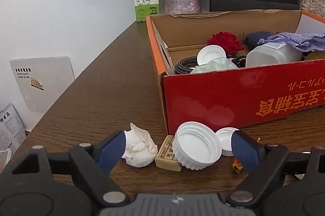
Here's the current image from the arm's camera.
Check whether the width of the large white lid located at x=198, y=149 is under 2.2 cm. Write 1 for yes and 0 for no. -> 0
Where along the depth axis is the crumpled tissue located at x=140, y=147, counting from the camera in centimetres? -> 17.4 cm
Camera-to-large white lid located at x=198, y=149 range in centimetres? -> 16.3 cm
